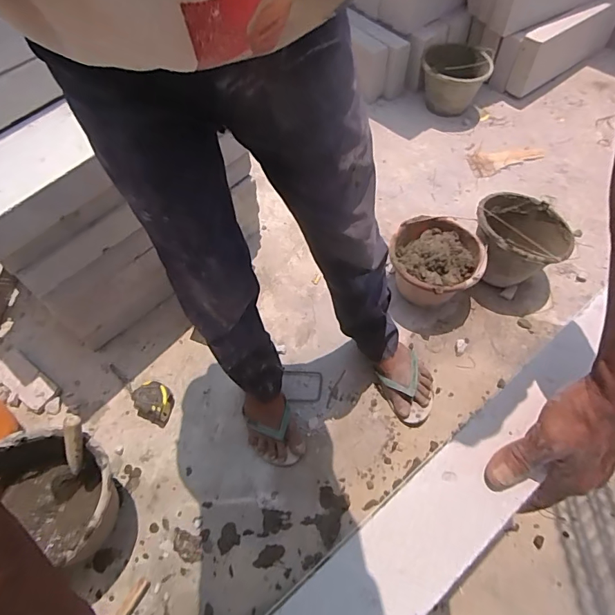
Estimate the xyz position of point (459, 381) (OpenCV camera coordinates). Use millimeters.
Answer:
(373, 182, 1071)

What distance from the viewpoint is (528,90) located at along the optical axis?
1607 mm

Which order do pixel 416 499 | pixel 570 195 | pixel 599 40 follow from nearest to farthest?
pixel 416 499 < pixel 570 195 < pixel 599 40

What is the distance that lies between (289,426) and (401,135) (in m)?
1.12

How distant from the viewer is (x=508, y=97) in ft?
5.35

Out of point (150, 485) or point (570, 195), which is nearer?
point (150, 485)

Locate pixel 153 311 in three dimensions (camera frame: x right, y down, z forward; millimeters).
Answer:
(-422, 10, 1193)

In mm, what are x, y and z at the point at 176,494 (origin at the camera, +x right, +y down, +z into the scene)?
(-282, 402, 941)

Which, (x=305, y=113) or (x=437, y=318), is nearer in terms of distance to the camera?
(x=305, y=113)

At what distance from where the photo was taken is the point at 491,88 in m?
1.63

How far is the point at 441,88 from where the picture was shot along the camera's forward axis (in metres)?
1.53

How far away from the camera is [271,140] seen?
568 millimetres

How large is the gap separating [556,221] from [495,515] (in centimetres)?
103.6

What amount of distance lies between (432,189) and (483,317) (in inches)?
18.97

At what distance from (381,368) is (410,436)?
0.546 ft

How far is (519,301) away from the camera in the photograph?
3.865ft

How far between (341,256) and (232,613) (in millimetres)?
709

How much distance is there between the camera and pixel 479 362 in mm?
1093

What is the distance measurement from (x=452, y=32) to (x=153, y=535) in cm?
184.3

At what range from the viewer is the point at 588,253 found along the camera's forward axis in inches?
49.32

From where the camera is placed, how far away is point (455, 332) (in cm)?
114.3

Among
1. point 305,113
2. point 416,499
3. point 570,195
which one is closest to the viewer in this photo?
point 416,499

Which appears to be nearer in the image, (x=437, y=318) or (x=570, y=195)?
(x=437, y=318)
